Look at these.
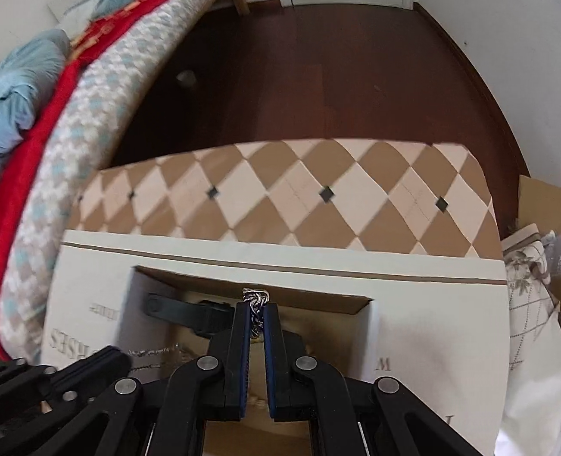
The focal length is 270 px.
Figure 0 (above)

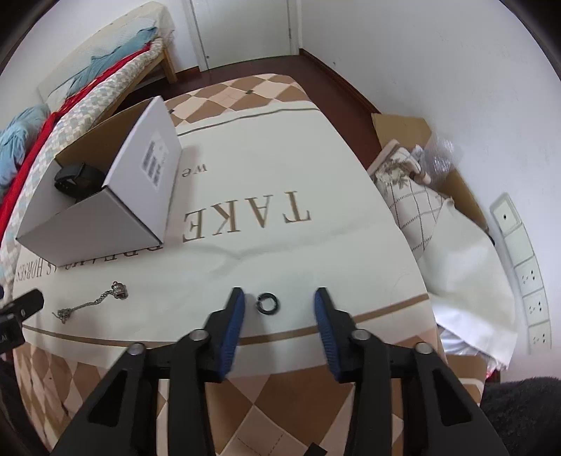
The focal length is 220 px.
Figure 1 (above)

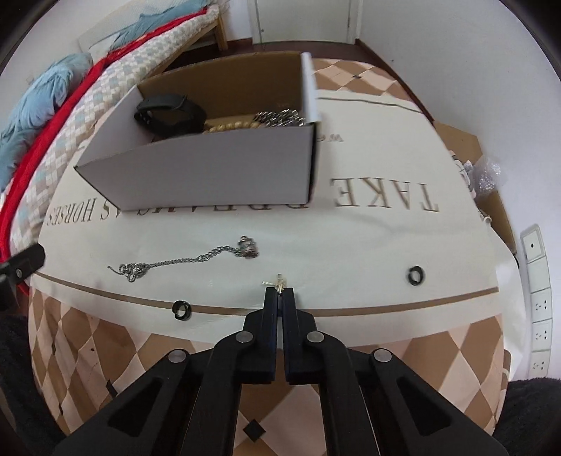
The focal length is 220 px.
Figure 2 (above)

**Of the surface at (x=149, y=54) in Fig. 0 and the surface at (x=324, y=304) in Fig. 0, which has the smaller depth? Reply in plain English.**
That's the surface at (x=324, y=304) in Fig. 0.

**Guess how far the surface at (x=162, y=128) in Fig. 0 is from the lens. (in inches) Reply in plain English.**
Estimated at 40.3 inches.

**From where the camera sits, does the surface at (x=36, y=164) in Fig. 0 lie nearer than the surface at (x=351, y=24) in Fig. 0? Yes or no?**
yes

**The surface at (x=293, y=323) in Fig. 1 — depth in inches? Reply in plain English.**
Looks like 4.8 inches.

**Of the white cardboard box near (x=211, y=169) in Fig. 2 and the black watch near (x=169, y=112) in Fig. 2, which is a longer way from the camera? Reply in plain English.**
The black watch lies farther out.

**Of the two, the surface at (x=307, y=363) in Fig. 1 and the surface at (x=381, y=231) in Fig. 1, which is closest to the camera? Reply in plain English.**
The surface at (x=307, y=363) in Fig. 1 is the nearer one.

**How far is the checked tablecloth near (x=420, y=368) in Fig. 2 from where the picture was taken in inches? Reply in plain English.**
I'd estimate 4.0 inches.

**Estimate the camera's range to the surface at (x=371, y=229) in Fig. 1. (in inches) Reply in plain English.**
Close to 5.7 inches.

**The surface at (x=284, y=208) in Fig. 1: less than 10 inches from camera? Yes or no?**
yes

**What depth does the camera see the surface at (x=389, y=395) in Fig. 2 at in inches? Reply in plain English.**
Close to 1.8 inches.

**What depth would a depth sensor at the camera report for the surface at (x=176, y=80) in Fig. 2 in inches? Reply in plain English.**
6.0 inches or so.

